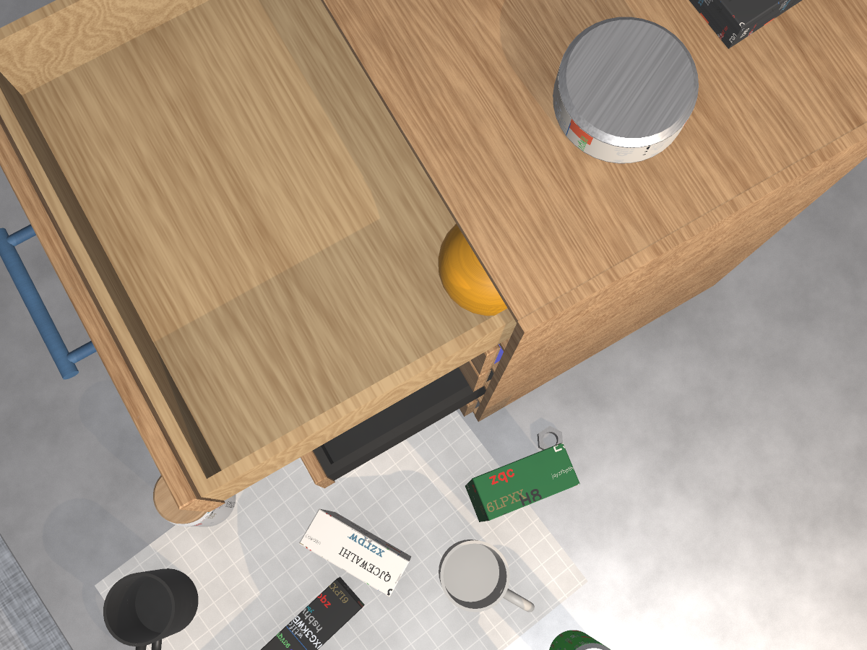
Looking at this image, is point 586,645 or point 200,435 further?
point 586,645

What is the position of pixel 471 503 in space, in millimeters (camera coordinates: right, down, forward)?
(41, 193, 1083)

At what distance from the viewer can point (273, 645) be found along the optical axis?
1008 millimetres

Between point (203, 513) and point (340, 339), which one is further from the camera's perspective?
point (203, 513)

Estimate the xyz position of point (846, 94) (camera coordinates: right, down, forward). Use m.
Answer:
(0.264, -0.147, 0.637)

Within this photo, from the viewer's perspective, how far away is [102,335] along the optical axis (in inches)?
24.02

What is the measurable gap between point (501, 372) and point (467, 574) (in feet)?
1.23

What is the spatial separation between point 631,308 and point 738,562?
1.289ft

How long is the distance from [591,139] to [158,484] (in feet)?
1.88

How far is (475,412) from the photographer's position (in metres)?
1.09

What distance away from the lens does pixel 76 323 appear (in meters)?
1.12

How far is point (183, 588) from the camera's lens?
1010 millimetres

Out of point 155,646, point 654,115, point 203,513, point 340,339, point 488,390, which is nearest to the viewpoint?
point 654,115

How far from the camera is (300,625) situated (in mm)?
1013

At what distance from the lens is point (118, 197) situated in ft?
2.36

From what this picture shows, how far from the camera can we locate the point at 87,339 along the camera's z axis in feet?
3.66

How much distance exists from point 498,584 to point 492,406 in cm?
19.0
